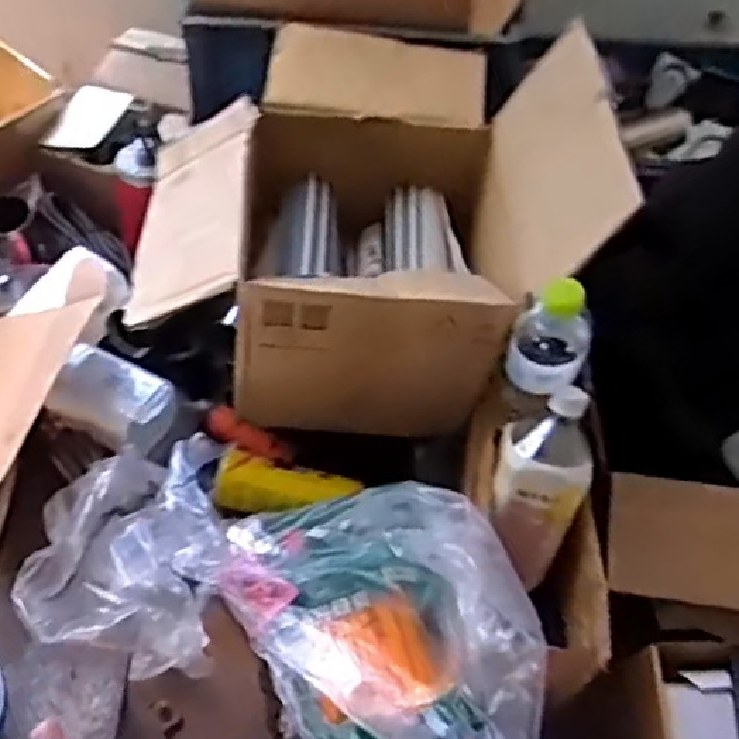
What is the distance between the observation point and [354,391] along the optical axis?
2.945 feet

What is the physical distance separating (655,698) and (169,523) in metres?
0.488

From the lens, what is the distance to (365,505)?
787 millimetres

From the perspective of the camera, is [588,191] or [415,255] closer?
[588,191]

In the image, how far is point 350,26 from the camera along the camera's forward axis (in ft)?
3.662

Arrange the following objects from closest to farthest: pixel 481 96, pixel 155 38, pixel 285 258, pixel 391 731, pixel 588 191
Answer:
pixel 391 731 < pixel 588 191 < pixel 285 258 < pixel 481 96 < pixel 155 38

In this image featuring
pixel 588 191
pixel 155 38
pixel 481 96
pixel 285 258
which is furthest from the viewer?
pixel 155 38

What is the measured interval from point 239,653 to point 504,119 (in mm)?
631

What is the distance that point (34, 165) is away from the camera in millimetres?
1244

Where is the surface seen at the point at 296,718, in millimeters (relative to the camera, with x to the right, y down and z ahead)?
(-67, 330, 763)

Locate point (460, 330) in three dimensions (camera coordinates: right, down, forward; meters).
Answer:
(0.081, -0.032, 0.844)

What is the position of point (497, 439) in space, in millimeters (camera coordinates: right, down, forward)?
(122, 73, 871)

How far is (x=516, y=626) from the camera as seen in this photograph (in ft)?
2.343

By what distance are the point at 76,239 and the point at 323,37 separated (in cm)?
41.4

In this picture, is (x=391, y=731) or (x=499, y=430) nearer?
(x=391, y=731)

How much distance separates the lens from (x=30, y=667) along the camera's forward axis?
2.149 ft

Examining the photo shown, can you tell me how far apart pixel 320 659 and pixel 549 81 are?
610 millimetres

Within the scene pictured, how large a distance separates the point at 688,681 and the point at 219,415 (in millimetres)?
560

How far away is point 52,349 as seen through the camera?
34.76 inches

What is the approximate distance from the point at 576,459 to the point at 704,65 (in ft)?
2.784

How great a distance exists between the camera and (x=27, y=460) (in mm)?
932

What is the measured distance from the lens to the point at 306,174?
105.3 centimetres

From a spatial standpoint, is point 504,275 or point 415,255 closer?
point 504,275
